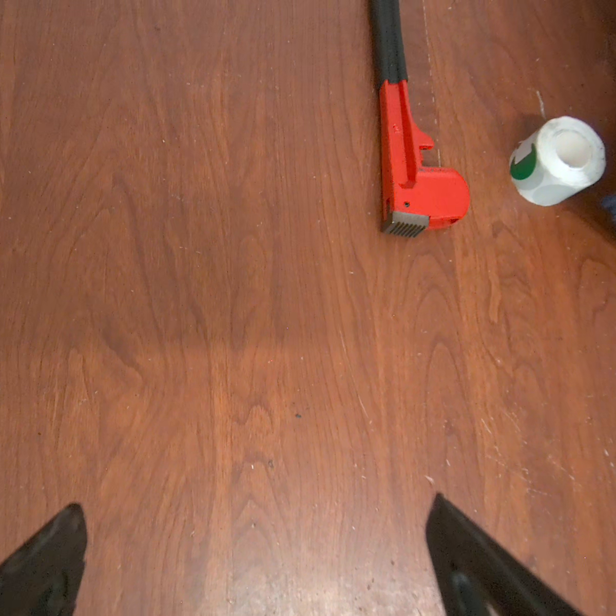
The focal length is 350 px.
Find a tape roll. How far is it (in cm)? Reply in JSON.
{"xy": [559, 159], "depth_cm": 25.6}
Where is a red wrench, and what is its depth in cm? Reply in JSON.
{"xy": [426, 193], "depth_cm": 24.8}
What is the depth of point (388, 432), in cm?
23.9
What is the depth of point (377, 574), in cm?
22.3
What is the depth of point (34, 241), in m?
0.24
